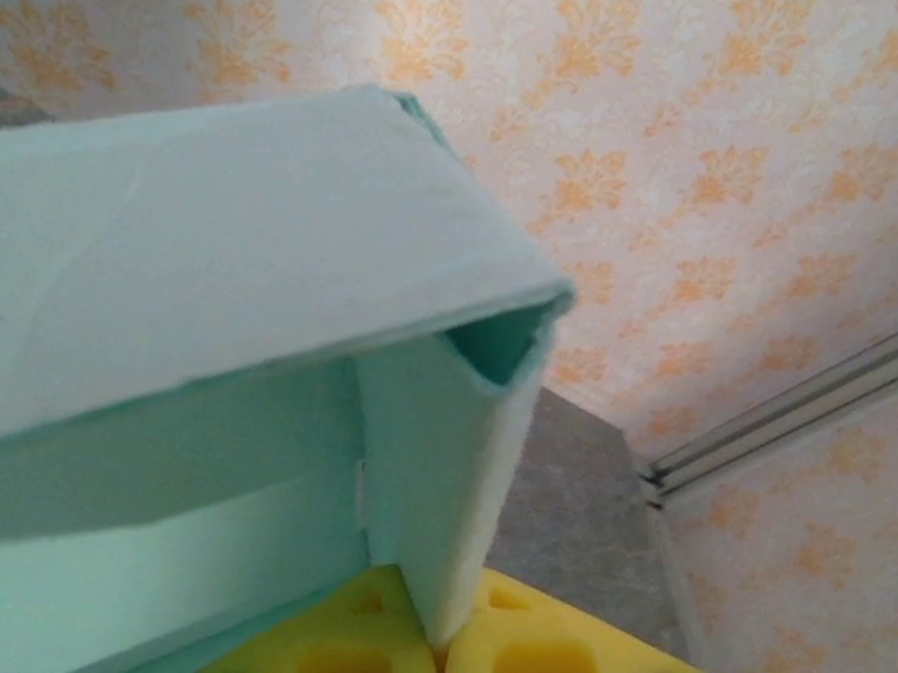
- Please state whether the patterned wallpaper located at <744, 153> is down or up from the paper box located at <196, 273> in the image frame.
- up
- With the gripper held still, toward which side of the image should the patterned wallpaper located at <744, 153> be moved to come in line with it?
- left
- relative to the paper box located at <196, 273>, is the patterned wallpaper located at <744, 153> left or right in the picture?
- right
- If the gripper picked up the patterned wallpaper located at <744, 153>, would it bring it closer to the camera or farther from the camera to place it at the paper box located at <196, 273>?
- closer
